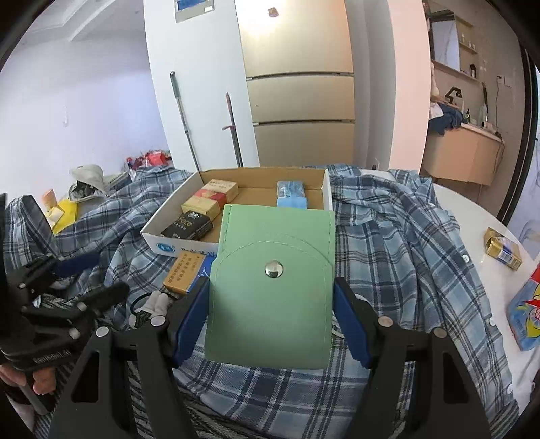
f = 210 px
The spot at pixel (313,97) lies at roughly 33.1 inches from the camera.
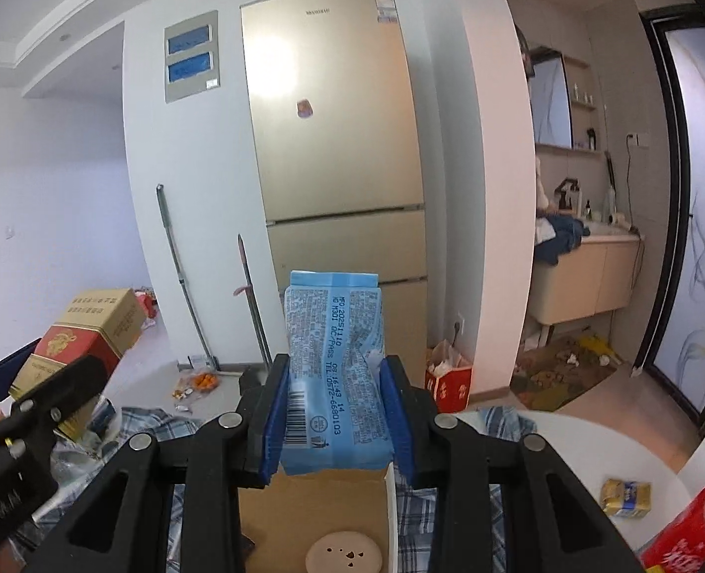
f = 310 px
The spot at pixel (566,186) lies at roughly 50.0 inches from the camera.
